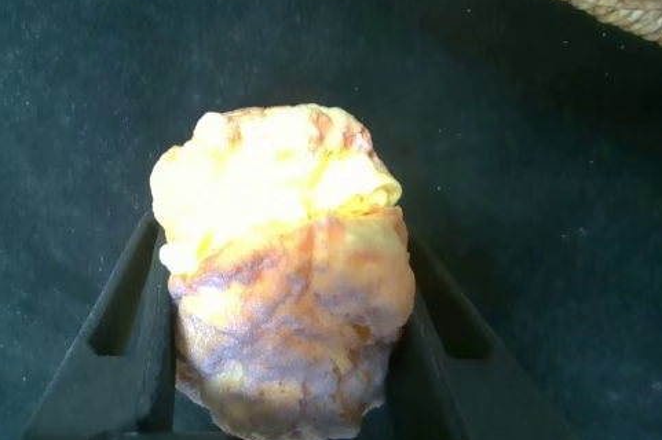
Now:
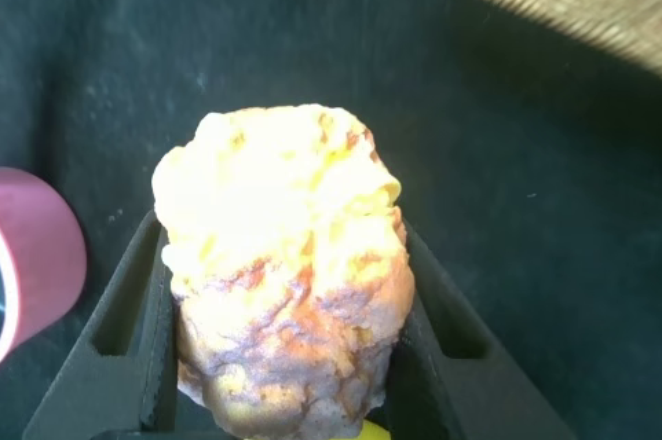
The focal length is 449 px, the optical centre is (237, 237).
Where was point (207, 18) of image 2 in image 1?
out of view
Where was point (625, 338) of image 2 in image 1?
[554, 353]
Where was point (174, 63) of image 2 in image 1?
out of view
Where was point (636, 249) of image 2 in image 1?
[566, 249]
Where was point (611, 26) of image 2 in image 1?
out of view
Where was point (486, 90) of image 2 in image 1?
[371, 48]
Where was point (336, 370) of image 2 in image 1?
moved
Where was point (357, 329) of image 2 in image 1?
moved
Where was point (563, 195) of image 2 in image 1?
[478, 187]
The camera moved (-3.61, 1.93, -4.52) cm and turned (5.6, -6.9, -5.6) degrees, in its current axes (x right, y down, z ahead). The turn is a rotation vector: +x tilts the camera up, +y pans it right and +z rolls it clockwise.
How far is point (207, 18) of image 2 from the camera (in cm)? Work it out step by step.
In image 1: out of view, so can't triangulate
Depth ≈ 17.3 cm
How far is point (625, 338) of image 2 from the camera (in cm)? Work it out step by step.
In image 1: (554, 353)
Lens distortion: small
With the camera's turn undone = (554, 353) rotated by (-5.6, 6.9, 5.6) degrees = (640, 454)
Disparity in y = 454 - 338 = 116 px
Pixels from centre = 454 - 237 = 217 px
Depth = (focal length · move down - pixels from centre · move ahead) / disparity = (449 · 1.93 - 217 · (-4.52)) / 116 = (866.57 - (-980.84)) / 116 = 1847.41 / 116 = 15.9 cm
